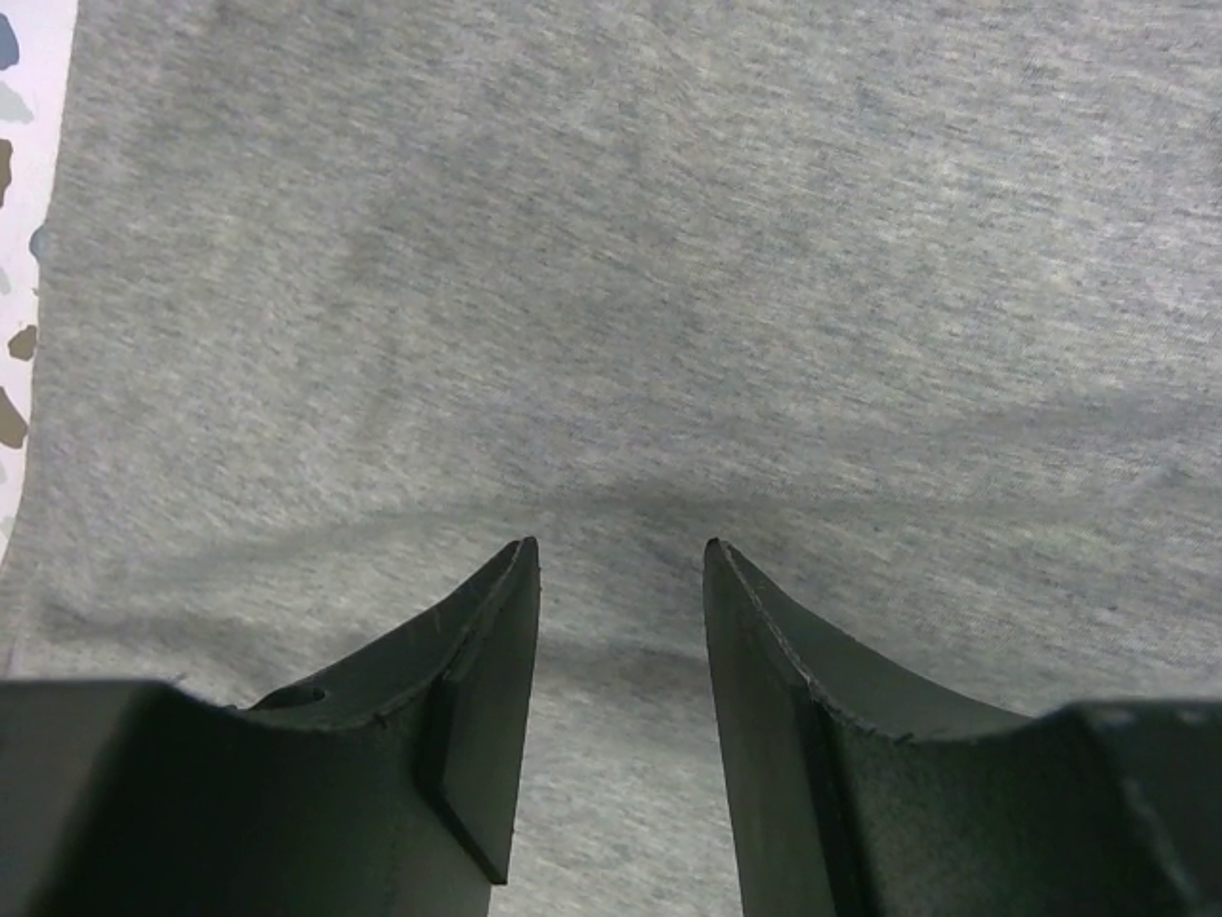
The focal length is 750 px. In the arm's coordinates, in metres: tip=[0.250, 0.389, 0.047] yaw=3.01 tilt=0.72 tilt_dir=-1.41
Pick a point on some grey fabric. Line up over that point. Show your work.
Grey fabric: pixel (842, 287)
Spot straight below the gripper: (652, 521)
Offset right in the picture ≈ 0.040 m
Offset up in the picture ≈ 0.054 m
Picture right, in the arm's axes = (cos(yaw), sin(yaw)) = (cos(3.01), sin(3.01)) = (-0.991, 0.131)
Picture up, in the arm's axes = (-sin(yaw), cos(yaw)) = (-0.131, -0.991)
Move = offset right × picture right + offset up × picture up = 0.040 × (-0.991, 0.131) + 0.054 × (-0.131, -0.991) = (-0.047, -0.048) m
Goal = tip + move = (0.250, 0.389) + (-0.047, -0.048) = (0.203, 0.341) m
Distance to move = √((-0.047)² + (-0.048)²) = 0.067 m
Already lined up (within 0.02 m)? 0.067 ≥ 0.02, so no
